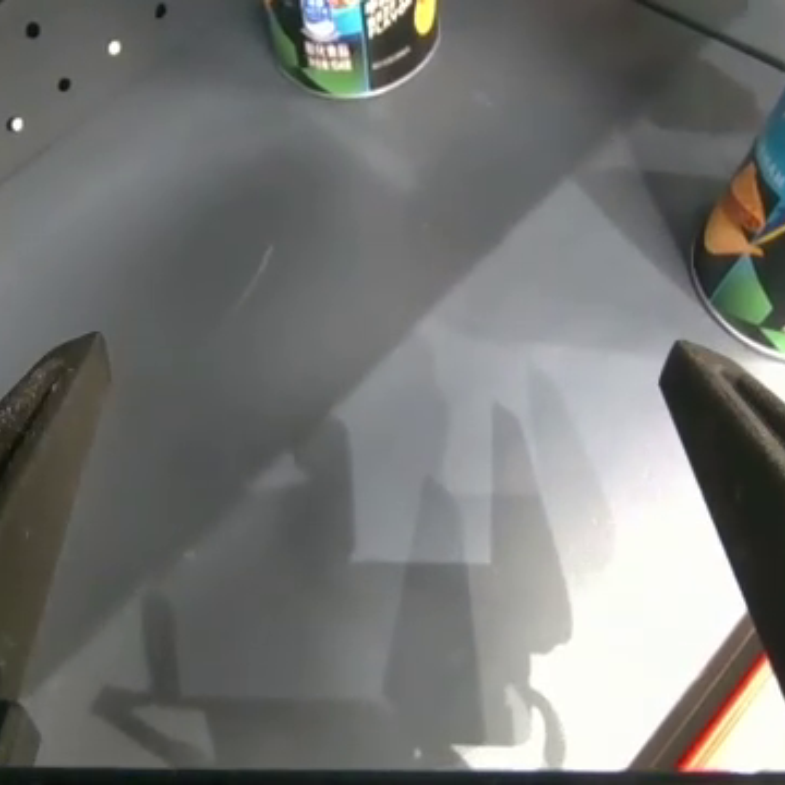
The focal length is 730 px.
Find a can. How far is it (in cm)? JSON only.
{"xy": [352, 44], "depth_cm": 25.5}
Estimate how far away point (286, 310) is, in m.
0.244
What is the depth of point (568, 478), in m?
0.210
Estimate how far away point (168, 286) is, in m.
0.253
